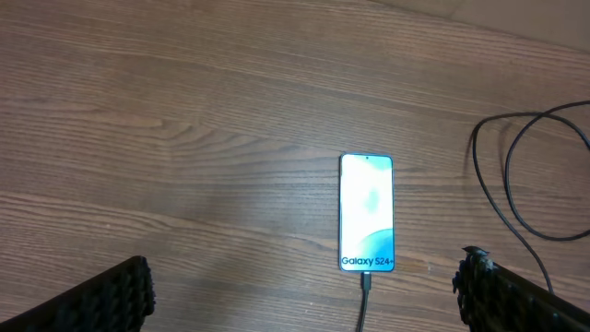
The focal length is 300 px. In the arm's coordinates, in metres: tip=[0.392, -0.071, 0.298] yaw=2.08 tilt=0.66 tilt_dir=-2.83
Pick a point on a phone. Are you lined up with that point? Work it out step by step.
Phone: at (367, 239)
Going straight down, the gripper lands at: (258, 235)
Gap right in the image ≈ 0.144 m
Gap up in the image ≈ -0.003 m
Image right, in the arm's axes = (cos(yaw), sin(yaw)) = (cos(2.08), sin(2.08)) = (-0.487, 0.873)
Image up, in the arm's axes = (-sin(yaw), cos(yaw)) = (-0.873, -0.487)
Move = gap right × image right + gap up × image up = 0.144 × (-0.487, 0.873) + (-0.003) × (-0.873, -0.487) = (-0.068, 0.127) m
Goal = tip + move = (0.392, -0.071) + (-0.068, 0.127) = (0.324, 0.056) m
Distance to move = √((-0.068)² + 0.127²) = 0.144 m
Lined up (within 0.02 m)? 0.144 ≥ 0.02, so no
